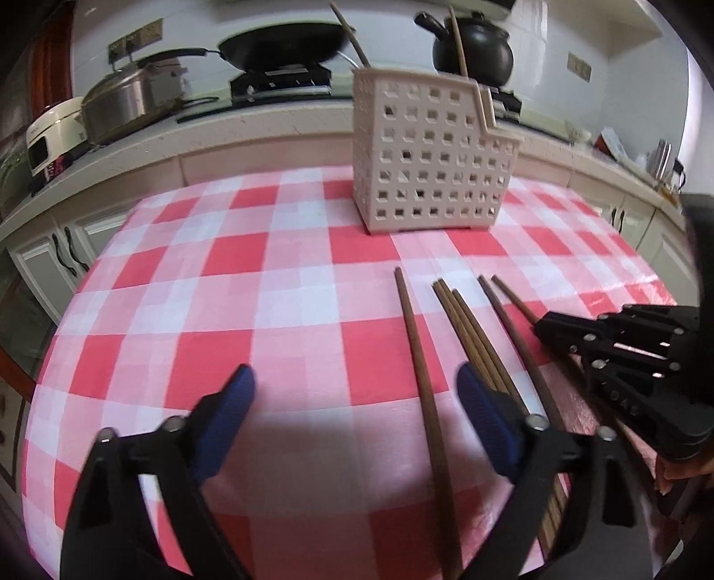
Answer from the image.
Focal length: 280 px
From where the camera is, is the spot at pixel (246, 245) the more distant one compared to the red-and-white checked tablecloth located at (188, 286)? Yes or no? yes
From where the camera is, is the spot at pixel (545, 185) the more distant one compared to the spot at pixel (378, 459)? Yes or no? yes
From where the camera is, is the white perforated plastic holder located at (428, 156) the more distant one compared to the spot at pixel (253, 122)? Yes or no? no
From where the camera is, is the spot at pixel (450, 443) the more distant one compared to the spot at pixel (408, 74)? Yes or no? no
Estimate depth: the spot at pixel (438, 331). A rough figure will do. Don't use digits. seventeen centimetres
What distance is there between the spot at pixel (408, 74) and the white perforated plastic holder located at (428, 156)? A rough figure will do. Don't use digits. seven centimetres
